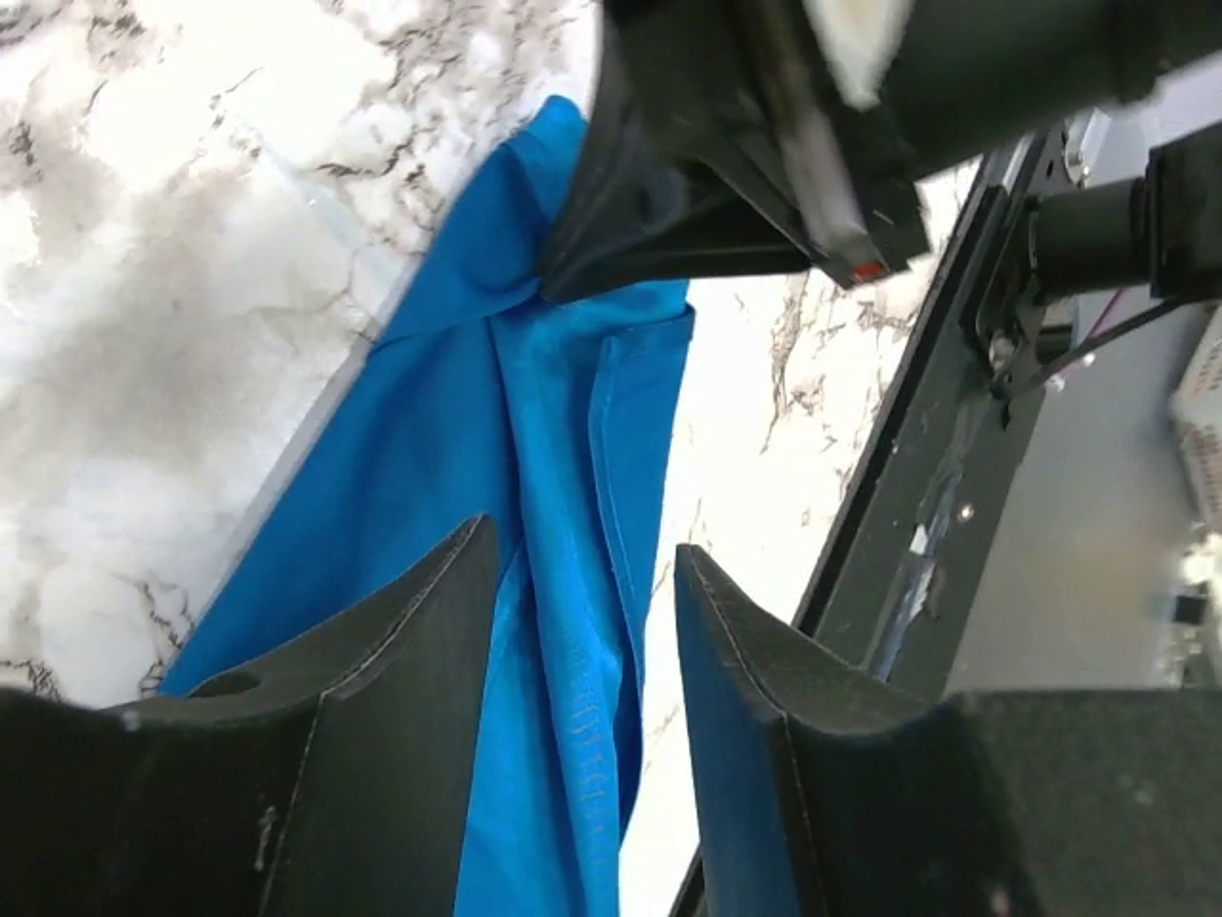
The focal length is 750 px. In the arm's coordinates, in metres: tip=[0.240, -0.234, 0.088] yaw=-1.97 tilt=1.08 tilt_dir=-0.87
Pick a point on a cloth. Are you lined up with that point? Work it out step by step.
Cloth: at (520, 409)
Where the gripper would land if lowered straight down: (431, 544)
Offset right in the picture ≈ 0.027 m
Offset up in the picture ≈ 0.037 m
Picture right, in the arm's axes = (cos(yaw), sin(yaw)) = (cos(-1.97), sin(-1.97)) = (-0.389, -0.921)
Picture up, in the arm's axes = (-sin(yaw), cos(yaw)) = (0.921, -0.389)
Move = offset right * picture right + offset up * picture up = 0.027 * (-0.389, -0.921) + 0.037 * (0.921, -0.389) = (0.024, -0.039) m
Goal = tip + move = (0.240, -0.234) + (0.024, -0.039) = (0.264, -0.273) m
Distance to move = sqrt(0.024^2 + (-0.039)^2) = 0.046 m
Lined up (within 0.02 m)? 0.046 >= 0.02, so no
